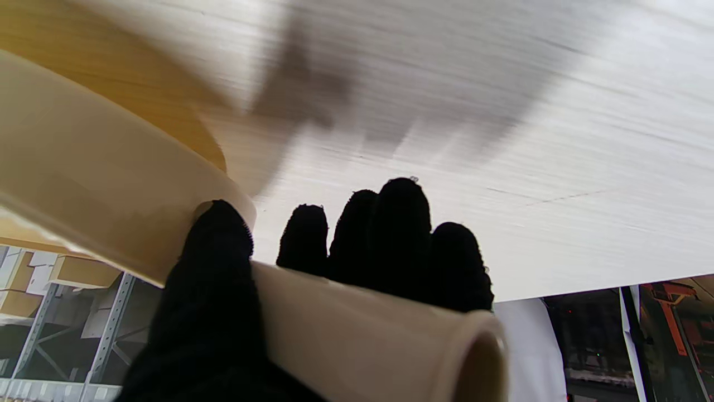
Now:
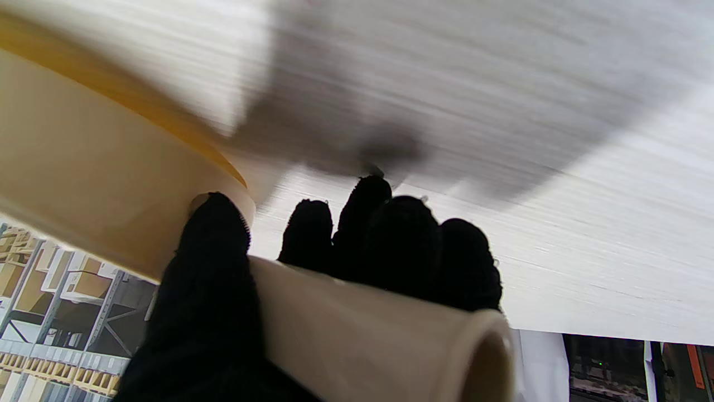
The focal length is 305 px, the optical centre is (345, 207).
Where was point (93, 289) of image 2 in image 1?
[21, 308]
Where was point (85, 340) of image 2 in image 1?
[13, 366]
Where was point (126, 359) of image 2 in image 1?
[61, 383]
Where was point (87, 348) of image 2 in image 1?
[15, 375]
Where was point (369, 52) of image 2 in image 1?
out of view
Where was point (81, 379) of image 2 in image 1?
out of view
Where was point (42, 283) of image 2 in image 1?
out of view
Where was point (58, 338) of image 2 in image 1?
out of view
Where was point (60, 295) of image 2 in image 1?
out of view
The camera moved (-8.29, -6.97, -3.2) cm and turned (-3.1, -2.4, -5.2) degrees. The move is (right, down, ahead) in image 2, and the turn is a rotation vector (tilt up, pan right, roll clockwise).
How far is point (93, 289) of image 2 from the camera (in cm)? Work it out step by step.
In image 1: (21, 308)
Lens distortion: too large to triangulate
Depth by eye ≈ 66.8 cm
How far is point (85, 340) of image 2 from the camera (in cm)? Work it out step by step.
In image 1: (13, 366)
Lens distortion: too large to triangulate
Depth by eye ≈ 64.6 cm
